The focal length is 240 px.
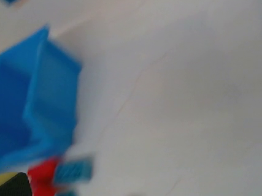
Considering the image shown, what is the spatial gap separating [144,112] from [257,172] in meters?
0.190

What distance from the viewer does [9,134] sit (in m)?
0.498

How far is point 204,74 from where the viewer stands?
14.51 inches

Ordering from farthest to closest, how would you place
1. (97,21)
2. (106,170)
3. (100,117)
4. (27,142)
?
(97,21), (27,142), (100,117), (106,170)

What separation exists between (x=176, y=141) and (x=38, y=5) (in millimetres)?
498

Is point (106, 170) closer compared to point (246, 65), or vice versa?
point (246, 65)

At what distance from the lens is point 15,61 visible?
556mm

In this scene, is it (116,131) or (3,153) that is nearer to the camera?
(116,131)

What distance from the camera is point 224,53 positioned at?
0.365m

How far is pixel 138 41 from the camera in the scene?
48.5 centimetres

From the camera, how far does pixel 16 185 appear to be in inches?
3.45

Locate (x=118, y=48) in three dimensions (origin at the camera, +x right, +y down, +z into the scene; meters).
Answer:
(-0.025, -0.105, 0.510)

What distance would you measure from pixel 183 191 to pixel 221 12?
298 mm

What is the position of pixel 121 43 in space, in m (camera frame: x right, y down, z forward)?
(-0.020, -0.116, 0.513)

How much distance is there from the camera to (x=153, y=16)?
494 millimetres

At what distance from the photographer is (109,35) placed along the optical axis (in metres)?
0.548

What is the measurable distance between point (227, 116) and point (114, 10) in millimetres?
394
